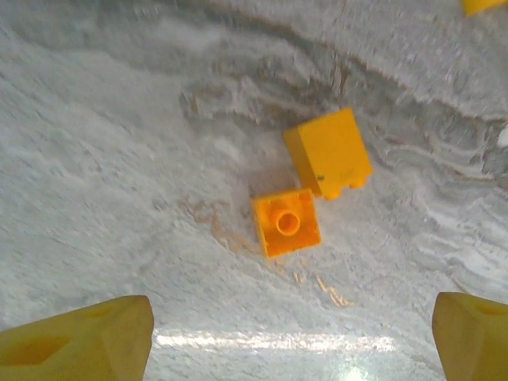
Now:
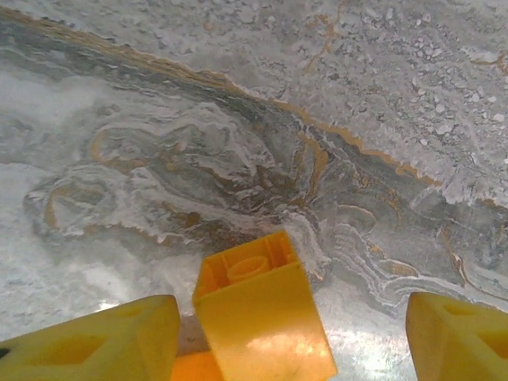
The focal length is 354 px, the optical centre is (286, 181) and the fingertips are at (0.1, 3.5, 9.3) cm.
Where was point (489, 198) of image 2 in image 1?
[439, 98]
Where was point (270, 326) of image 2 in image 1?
[338, 144]
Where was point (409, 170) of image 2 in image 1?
[393, 81]
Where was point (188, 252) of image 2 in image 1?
[273, 129]
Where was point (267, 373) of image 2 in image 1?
[338, 170]
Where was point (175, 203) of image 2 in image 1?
[265, 99]
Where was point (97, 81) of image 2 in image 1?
[221, 28]
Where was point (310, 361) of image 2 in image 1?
[359, 163]
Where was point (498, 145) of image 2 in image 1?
[440, 67]
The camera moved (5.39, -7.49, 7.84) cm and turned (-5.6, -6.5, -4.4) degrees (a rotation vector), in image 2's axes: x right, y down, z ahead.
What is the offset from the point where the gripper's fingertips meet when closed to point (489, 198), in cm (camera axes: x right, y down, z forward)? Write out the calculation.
Match in image 1: (439, 98)
Lens distortion: small
Without the rotation = (439, 98) rotated by (5.6, 6.5, 4.4) degrees = (503, 69)
Disparity in y = 69 − 198 = -129 px
Pixels from centre = 69 − 181 = -112 px
Depth = (focal length × move down − pixels from centre × move ahead) ÷ disparity = (354 × (-7.49) − (-112) × 7.84) ÷ (-129) = (-2651.46 − (-878.08)) ÷ (-129) = -1773.38 ÷ (-129) = 13.7 cm
Right of the camera = (x − centre x) × depth ÷ focal length = (489 − 286) × 13.7 ÷ 354 = 7.9 cm
Down from the camera = (y − centre y) × depth ÷ focal length = (198 − 181) × 13.7 ÷ 354 = 0.7 cm
Offset = (right, down, depth) − fingertips = (7.9, 0.7, 13.7) − (0.1, 3.5, 9.3) = (7.8, -2.8, 4.4) cm
Between the fingers? no
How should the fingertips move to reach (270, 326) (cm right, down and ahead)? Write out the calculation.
Match in image 1: (338, 144)
Lens distortion: small
Without the rotation = (338, 144) rotated by (5.6, 6.5, 4.4) degrees = (385, 113)
Disparity in y = 113 − 326 = -213 px
Pixels from centre = 113 − 181 = -68 px
Depth = (focal length × move down − pixels from centre × move ahead) ÷ disparity = (354 × (-7.49) − (-68) × 7.84) ÷ (-213) = (-2651.46 − (-533.12)) ÷ (-213) = -2118.34 ÷ (-213) = 9.9 cm
Right of the camera = (x − centre x) × depth ÷ focal length = (270 − 286) × 9.9 ÷ 354 = -0.4 cm
Down from the camera = (y − centre y) × depth ÷ focal length = (326 − 181) × 9.9 ÷ 354 = 4.1 cm
Offset = (right, down, depth) − fingertips = (-0.4, 4.1, 9.9) − (0.1, 3.5, 9.3) = (-0.5, 0.6, 0.6) cm
Between the fingers? yes
